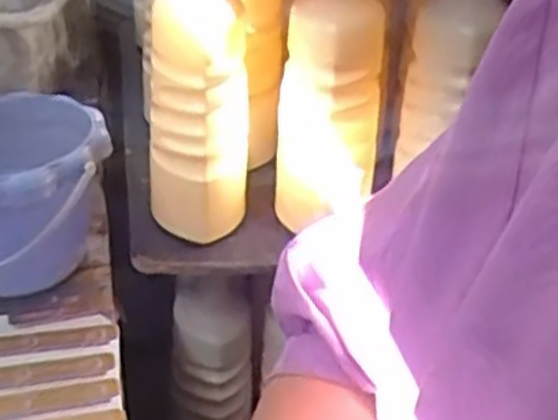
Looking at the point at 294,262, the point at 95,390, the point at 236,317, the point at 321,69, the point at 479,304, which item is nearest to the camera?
the point at 479,304

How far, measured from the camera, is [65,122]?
763 mm

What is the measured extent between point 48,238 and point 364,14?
0.916ft

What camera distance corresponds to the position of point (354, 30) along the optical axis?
2.041 ft

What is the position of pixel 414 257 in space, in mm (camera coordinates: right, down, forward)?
(47, 16, 305)

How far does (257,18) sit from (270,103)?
0.283 feet

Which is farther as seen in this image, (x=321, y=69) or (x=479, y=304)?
(x=321, y=69)

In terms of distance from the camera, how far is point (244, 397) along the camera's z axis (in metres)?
0.781

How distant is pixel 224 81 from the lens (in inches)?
24.87

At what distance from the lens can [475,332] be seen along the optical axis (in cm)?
25.8

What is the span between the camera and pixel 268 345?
0.779m

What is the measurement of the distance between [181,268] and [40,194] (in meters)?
0.125

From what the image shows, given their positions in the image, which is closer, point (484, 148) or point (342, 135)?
point (484, 148)

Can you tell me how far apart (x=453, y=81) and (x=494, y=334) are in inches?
15.63

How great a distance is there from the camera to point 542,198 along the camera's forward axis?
0.806 feet

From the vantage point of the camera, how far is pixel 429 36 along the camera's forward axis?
2.097 ft

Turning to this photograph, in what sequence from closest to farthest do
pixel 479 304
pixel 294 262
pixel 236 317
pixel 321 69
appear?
pixel 479 304 → pixel 294 262 → pixel 321 69 → pixel 236 317

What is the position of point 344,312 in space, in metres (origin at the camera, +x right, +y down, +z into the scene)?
(0.029, 0.046, 0.395)

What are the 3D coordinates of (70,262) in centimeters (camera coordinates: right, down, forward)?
(-16.7, 4.2, 68.9)

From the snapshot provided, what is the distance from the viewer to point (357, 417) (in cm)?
35.5

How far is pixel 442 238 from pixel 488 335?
1.87 inches

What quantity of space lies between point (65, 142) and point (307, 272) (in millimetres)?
429

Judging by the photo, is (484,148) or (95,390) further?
(95,390)
